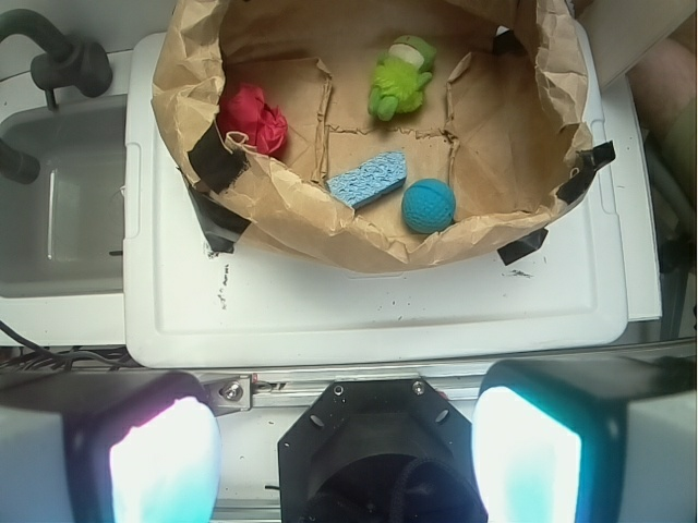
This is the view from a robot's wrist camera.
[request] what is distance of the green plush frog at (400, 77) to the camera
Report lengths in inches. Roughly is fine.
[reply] I'd estimate 11 inches.
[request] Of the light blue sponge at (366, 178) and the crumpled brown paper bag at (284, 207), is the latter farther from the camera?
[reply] No
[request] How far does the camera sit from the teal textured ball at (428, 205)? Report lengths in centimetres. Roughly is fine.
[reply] Its depth is about 26 centimetres.
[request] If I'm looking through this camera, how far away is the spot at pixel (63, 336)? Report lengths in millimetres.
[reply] Roughly 305 millimetres.
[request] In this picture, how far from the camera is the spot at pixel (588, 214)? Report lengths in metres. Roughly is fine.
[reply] That's 0.29 metres.
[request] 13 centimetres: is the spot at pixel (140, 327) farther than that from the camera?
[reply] Yes
